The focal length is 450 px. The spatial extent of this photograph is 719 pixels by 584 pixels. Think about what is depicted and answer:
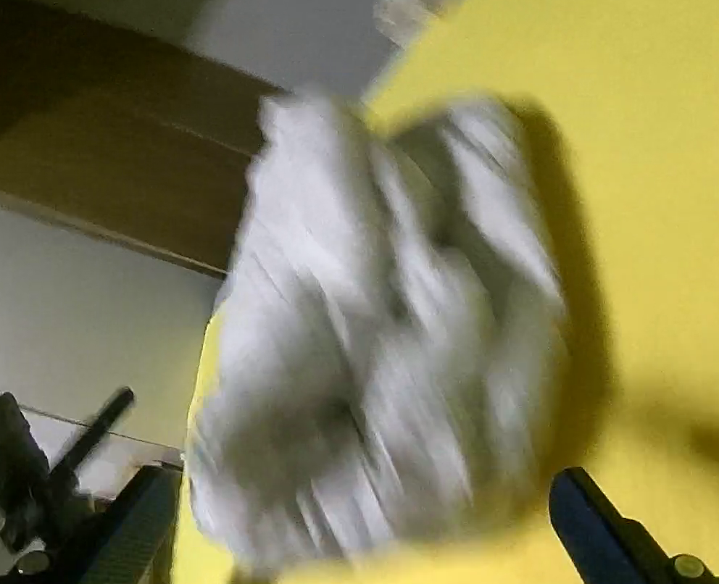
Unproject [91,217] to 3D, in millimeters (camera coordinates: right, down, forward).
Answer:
(-782, -241, 1140)

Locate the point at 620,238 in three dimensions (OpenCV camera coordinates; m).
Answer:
(0.121, -0.028, 0.183)

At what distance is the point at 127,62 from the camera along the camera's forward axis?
151.2 cm

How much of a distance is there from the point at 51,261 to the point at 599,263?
124.8 centimetres

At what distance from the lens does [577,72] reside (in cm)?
23.9

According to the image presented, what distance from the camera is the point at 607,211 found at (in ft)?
0.64

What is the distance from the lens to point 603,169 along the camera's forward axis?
0.20m

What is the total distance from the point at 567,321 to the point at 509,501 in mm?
88

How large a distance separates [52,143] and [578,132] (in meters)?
1.51

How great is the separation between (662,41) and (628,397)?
20.3cm

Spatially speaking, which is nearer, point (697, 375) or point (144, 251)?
point (697, 375)

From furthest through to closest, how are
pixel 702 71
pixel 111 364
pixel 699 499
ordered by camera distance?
pixel 111 364, pixel 702 71, pixel 699 499

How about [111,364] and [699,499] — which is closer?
[699,499]

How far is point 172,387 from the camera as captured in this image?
3.471 feet

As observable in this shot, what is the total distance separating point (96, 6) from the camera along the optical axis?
1.37m

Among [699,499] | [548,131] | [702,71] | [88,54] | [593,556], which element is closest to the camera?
[593,556]

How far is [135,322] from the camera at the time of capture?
108.2 centimetres

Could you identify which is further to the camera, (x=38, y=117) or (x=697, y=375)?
(x=38, y=117)

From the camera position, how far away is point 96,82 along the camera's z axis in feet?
4.51

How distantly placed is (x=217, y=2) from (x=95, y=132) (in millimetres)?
718

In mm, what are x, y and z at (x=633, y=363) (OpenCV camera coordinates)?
(113, 26, 158)

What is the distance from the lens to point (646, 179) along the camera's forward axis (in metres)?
0.18

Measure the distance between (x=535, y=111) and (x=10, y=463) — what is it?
1.766 feet
